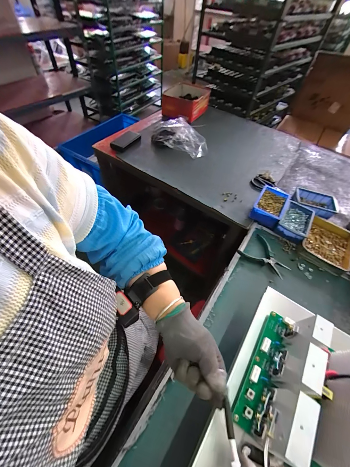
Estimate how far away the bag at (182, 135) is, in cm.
94.7
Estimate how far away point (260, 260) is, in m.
0.598
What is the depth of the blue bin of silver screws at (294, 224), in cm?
69.2
